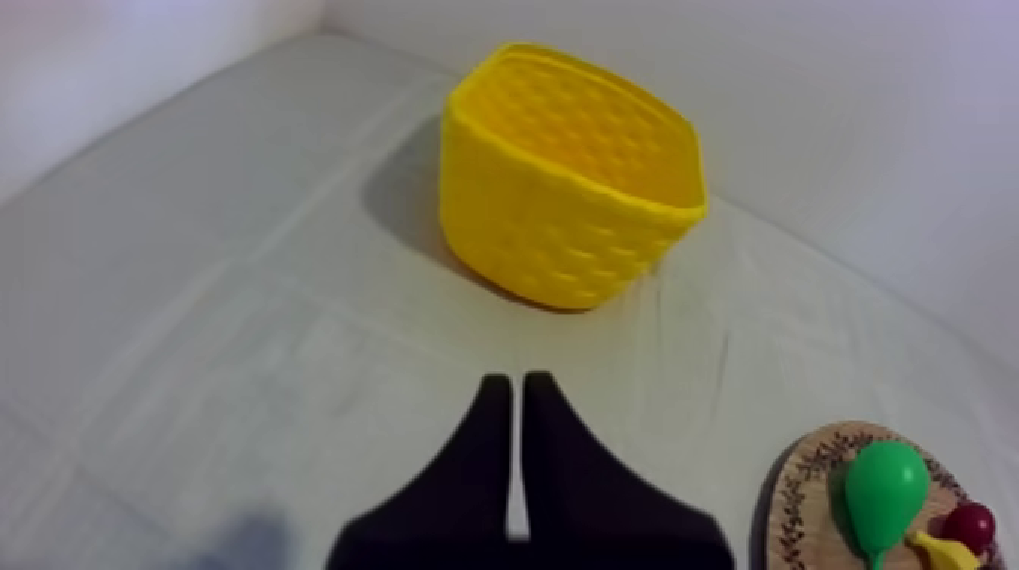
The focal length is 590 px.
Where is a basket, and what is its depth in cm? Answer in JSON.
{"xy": [570, 188], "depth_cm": 35.8}
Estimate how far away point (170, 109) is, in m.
0.480
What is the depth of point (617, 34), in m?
0.621
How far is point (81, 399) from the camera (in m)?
0.260
